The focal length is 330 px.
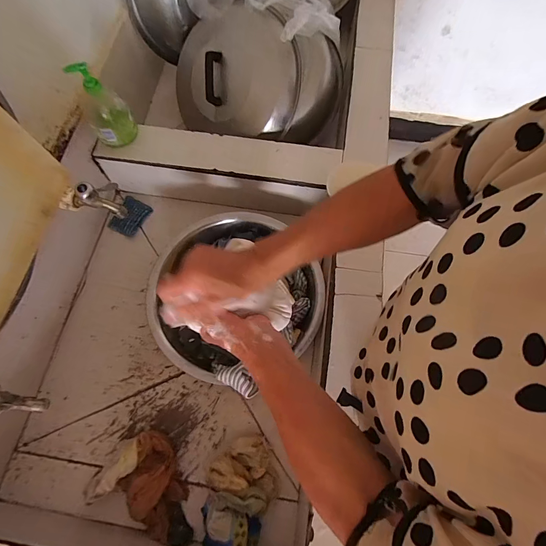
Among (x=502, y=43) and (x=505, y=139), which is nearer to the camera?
(x=505, y=139)

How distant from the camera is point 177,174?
2.440 ft

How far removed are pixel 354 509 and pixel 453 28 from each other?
1.520 meters

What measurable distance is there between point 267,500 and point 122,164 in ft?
2.370

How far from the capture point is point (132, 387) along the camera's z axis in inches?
27.10

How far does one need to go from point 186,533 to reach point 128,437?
0.657ft

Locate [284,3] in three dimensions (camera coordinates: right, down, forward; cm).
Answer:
(2.5, -57.5, 71.2)

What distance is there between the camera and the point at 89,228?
2.444 feet

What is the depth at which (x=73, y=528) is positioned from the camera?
1.829 feet

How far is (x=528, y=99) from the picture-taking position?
1393 mm

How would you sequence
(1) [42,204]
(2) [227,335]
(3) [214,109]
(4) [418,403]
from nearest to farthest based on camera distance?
(4) [418,403]
(2) [227,335]
(1) [42,204]
(3) [214,109]

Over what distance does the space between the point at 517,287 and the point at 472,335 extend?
0.037m

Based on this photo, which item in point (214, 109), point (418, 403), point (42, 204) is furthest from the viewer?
point (214, 109)

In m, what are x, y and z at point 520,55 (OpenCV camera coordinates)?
(0.932, -0.820, 1.258)

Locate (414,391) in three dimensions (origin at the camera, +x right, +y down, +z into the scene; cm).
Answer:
(9.6, 8.0, 22.5)

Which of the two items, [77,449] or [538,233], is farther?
[77,449]

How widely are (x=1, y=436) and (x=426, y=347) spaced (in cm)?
78.9

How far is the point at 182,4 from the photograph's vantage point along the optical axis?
784mm

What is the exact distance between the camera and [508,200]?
0.720 feet

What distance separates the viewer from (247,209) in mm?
837

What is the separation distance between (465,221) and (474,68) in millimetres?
1477

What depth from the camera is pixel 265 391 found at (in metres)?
0.346

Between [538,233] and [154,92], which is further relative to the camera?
[154,92]
